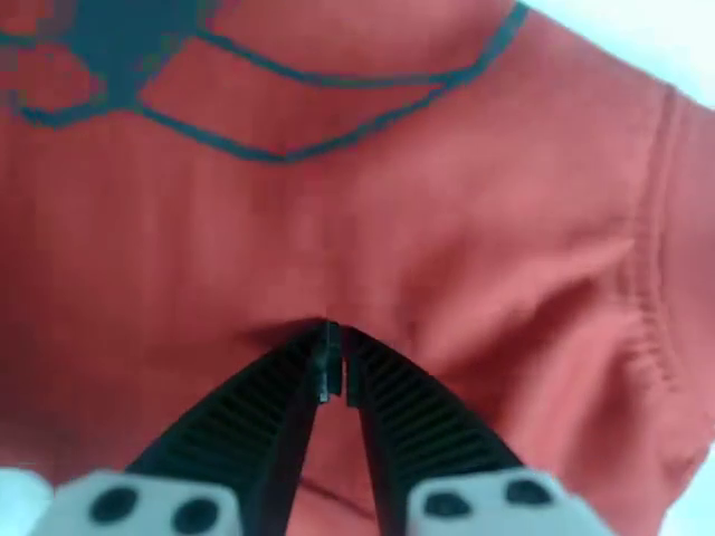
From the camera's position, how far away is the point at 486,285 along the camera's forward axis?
13.3cm

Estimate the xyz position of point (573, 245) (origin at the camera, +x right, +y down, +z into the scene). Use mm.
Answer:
(54, -6, 135)

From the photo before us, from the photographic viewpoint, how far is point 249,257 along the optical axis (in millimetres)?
131

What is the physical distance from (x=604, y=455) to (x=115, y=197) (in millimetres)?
147

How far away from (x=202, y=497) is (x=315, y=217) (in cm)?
7.5

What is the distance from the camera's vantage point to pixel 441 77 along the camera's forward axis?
129 mm

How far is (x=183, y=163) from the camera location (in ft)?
0.422

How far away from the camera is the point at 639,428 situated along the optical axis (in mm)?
138

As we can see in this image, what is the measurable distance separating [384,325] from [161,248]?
0.061m

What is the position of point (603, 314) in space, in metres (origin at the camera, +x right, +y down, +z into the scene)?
(0.063, 0.012, 0.136)

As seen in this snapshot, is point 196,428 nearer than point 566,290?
Yes

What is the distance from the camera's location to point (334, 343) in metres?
0.126

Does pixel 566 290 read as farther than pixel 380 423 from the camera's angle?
Yes

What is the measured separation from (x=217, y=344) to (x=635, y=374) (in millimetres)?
112

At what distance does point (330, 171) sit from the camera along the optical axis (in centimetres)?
13.1

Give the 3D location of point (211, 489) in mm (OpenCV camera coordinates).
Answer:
(-23, 32, 74)

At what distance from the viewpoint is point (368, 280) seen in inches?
5.25

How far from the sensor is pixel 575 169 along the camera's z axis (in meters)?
0.133

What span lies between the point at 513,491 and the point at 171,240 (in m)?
0.099

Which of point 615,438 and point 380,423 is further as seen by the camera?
point 615,438

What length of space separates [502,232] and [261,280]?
0.064 metres
